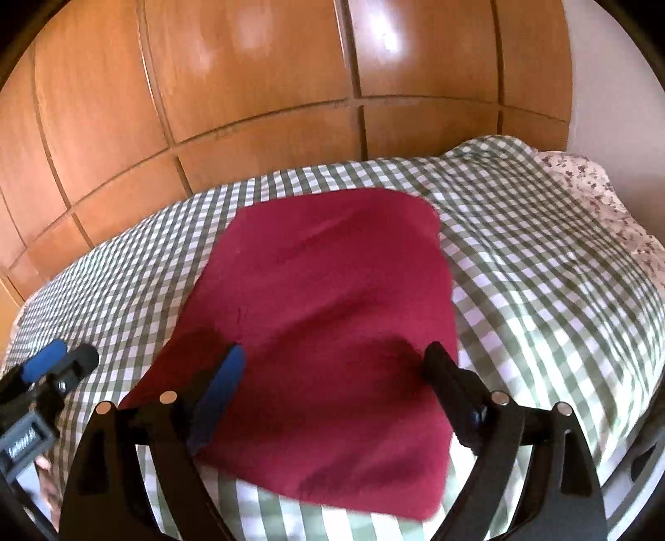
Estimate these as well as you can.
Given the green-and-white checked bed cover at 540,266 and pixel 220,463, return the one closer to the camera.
pixel 220,463
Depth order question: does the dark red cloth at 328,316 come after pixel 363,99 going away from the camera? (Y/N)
N
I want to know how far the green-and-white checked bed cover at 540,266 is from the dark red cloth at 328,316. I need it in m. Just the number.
0.264
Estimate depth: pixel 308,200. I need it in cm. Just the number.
23.4
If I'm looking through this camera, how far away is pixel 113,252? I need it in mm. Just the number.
403
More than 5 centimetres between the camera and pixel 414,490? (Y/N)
Y
